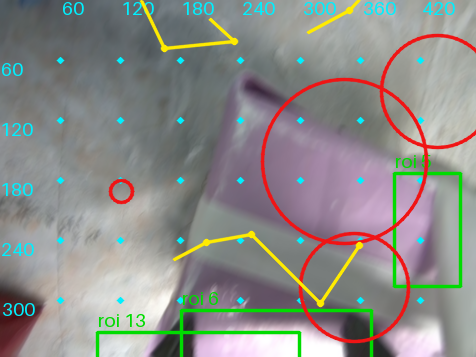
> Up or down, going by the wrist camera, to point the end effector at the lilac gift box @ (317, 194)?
I'd say up.
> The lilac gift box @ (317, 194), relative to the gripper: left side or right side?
Right, as far as I can tell.
